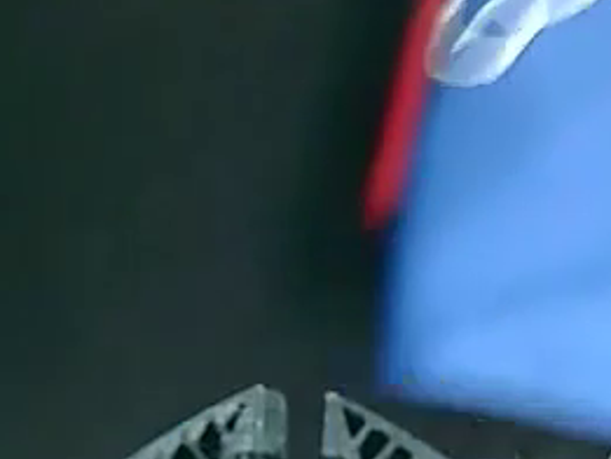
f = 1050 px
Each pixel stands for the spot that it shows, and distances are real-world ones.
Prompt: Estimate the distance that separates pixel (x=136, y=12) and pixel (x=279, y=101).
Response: roughly 2 inches

